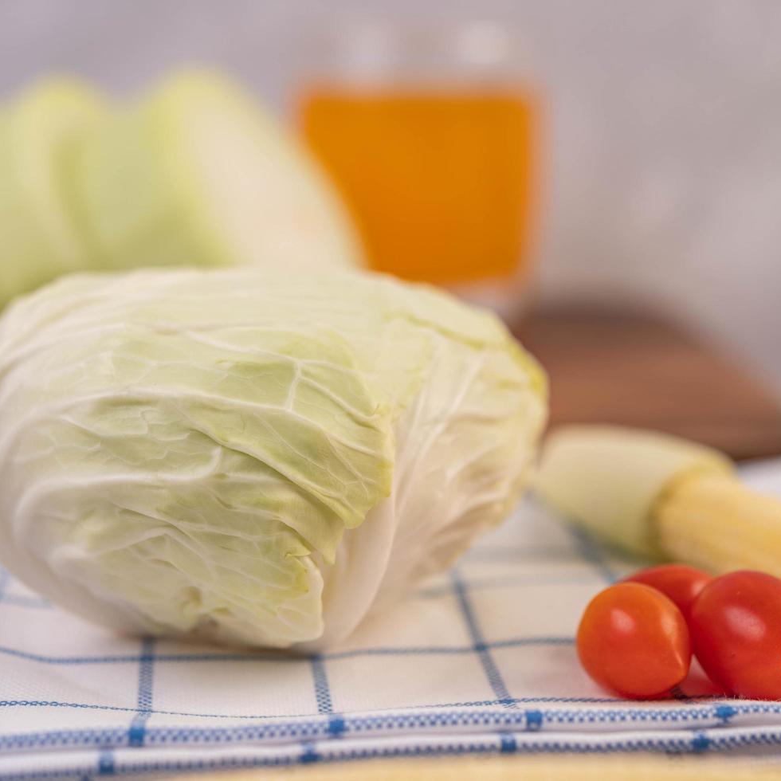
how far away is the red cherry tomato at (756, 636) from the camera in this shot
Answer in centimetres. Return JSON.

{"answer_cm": 33.7}

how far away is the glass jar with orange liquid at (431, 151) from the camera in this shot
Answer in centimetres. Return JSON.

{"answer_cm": 58.6}

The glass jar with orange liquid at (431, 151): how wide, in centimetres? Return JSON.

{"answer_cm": 7.1}

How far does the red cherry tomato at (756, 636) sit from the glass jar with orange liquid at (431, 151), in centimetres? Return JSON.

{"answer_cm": 28.6}

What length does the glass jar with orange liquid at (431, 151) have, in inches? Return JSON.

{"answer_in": 4.2}

